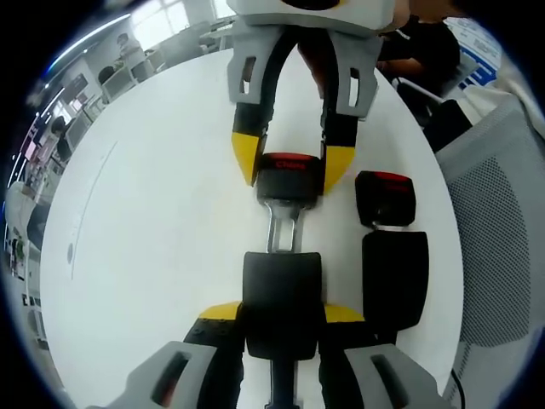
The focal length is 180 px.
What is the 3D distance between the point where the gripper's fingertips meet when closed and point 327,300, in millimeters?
32

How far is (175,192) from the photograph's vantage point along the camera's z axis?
16.2 cm

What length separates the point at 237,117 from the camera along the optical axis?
0.375 feet

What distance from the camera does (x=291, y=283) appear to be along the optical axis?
9.9 cm

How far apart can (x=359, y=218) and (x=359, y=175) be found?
37 mm

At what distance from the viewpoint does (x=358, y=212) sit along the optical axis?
0.143 metres

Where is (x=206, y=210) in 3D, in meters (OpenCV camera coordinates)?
(-0.066, -0.006, 0.152)

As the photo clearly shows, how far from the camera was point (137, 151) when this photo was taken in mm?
196

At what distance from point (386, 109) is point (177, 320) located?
1.181ft

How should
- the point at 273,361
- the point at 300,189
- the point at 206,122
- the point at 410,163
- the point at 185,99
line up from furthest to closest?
1. the point at 185,99
2. the point at 206,122
3. the point at 410,163
4. the point at 300,189
5. the point at 273,361

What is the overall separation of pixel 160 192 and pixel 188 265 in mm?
90

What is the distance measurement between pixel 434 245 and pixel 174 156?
0.989ft

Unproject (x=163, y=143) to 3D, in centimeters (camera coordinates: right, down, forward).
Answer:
(-16.0, -10.1, 19.4)

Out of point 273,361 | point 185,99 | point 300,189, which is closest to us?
point 273,361

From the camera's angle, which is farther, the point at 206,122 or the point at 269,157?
the point at 206,122

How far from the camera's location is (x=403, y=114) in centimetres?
20.0

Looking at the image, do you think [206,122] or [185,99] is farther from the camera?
[185,99]

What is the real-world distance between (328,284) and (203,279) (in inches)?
3.86

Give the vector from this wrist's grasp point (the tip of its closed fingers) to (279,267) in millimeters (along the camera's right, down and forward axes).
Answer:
(-4, -29, -12)

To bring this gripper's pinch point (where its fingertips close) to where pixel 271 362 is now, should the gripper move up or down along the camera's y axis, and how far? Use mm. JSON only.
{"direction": "down", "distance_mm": 31}

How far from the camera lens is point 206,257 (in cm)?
13.7

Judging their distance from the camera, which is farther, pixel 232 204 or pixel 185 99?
pixel 185 99

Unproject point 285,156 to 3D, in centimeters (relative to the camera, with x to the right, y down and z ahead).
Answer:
(0.4, -5.1, 14.5)

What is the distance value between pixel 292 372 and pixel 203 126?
0.870 feet

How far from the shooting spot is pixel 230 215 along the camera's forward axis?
0.150 meters

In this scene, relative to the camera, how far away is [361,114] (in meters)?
0.102

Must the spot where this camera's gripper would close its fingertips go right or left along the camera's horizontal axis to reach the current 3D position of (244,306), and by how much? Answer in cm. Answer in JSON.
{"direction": "left", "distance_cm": 2.5}
